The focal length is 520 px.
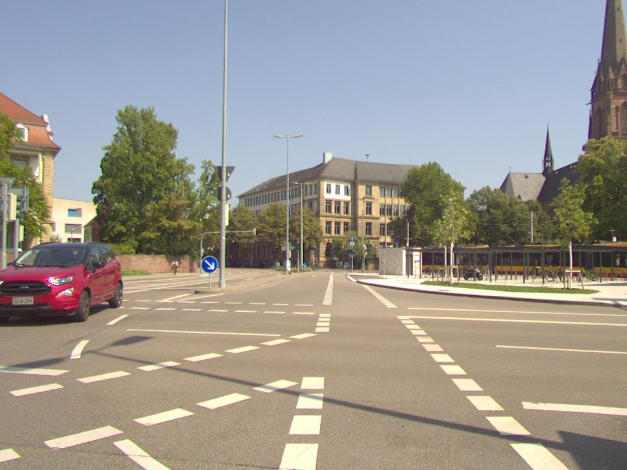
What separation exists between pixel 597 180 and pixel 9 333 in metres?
81.3

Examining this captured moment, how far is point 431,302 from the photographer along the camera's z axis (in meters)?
17.1

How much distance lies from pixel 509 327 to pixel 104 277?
9022 millimetres

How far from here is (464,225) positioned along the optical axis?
2942 centimetres

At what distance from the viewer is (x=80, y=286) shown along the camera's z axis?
11.0 meters

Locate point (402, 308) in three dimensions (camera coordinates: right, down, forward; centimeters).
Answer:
(250, 200, 1456)

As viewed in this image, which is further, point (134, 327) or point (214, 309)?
point (214, 309)

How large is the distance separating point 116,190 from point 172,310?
6499 cm

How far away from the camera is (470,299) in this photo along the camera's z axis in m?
19.0

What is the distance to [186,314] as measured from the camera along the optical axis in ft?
41.9

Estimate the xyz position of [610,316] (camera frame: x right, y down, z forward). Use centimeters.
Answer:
(727, 193, 1248)

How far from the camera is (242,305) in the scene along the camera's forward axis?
49.9 ft

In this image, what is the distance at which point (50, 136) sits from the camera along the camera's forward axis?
7044 cm

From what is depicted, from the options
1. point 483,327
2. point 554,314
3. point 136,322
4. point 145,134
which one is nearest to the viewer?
point 483,327

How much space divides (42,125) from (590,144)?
253ft

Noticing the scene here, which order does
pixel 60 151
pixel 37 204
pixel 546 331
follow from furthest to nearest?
pixel 60 151, pixel 37 204, pixel 546 331

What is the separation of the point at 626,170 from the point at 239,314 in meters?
80.6

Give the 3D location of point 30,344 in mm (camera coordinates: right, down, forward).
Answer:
(-4612, 1742, 8705)

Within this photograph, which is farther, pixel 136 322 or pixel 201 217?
pixel 201 217

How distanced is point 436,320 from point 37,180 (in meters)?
54.9

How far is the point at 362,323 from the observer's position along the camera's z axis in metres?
11.0

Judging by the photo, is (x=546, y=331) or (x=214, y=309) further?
(x=214, y=309)

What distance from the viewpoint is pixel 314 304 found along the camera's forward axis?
15555 millimetres
